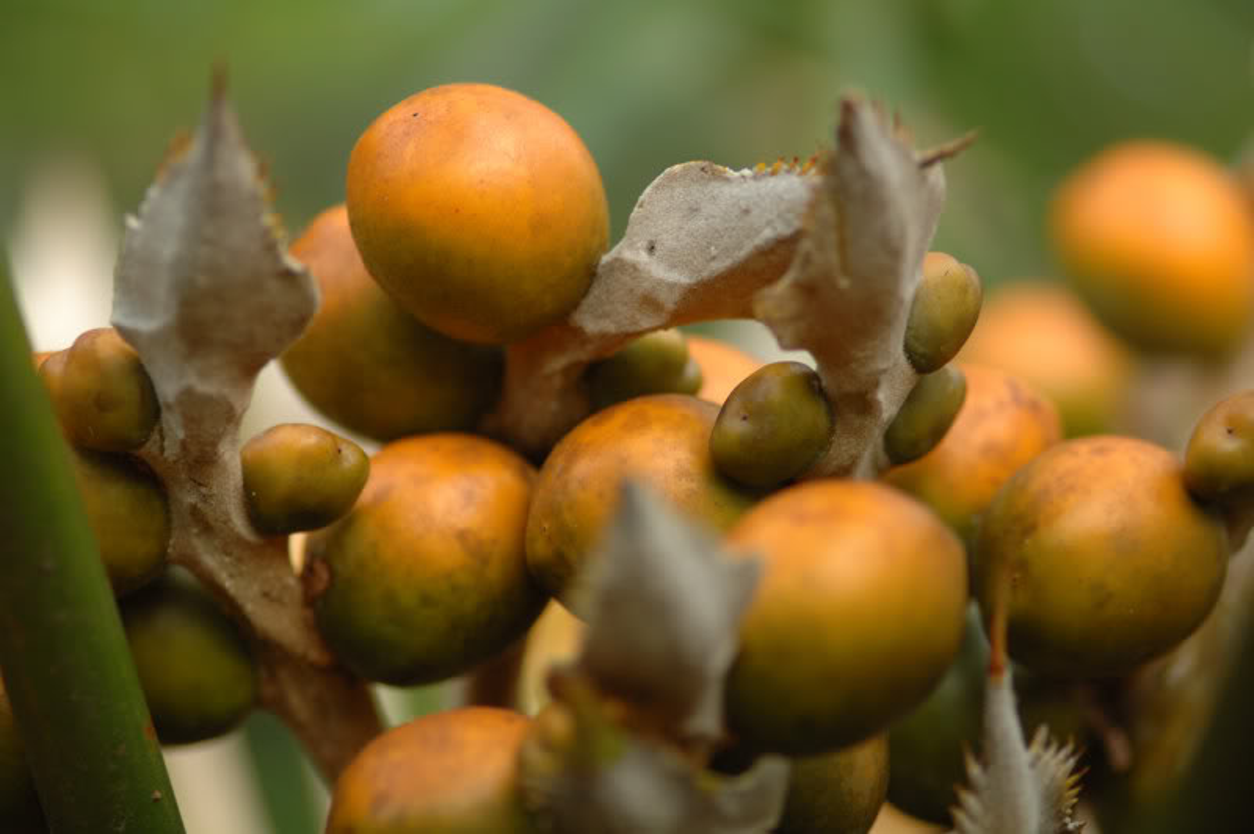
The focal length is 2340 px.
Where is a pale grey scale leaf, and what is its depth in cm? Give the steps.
Position in the image: (207, 271)
Endpoints: (176, 425), (220, 87)
Span in pixels = √((220 − 176)² + (425 − 87)²) = 341 px
Actual span ≈ 4.4 cm
Depth = focal length × actual span ÷ span in pixels = 2340 × 4.4 ÷ 341 = 30.2 cm
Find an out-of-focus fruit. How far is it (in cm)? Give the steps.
Position in the image: (840, 615)
Endpoints: (787, 753), (891, 489)
Span in pixels = √((891 − 787)² + (753 − 489)²) = 284 px
Actual span ≈ 3.3 cm
Depth = focal length × actual span ÷ span in pixels = 2340 × 3.3 ÷ 284 = 27.2 cm
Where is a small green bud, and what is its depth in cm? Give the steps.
Position in the image: (300, 477)
Endpoints: (245, 491), (369, 461)
Span in pixels = √((369 − 245)² + (491 − 461)²) = 128 px
Actual span ≈ 1.7 cm
Depth = focal length × actual span ÷ span in pixels = 2340 × 1.7 ÷ 128 = 31.1 cm
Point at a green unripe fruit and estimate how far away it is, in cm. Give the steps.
Position in the image: (428, 560)
Endpoints: (362, 676), (491, 441)
Span in pixels = √((491 − 362)² + (676 − 441)²) = 268 px
Actual span ≈ 3.8 cm
Depth = focal length × actual span ÷ span in pixels = 2340 × 3.8 ÷ 268 = 33.2 cm
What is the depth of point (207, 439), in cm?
31.2
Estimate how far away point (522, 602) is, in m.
0.333
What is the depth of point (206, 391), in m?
0.309
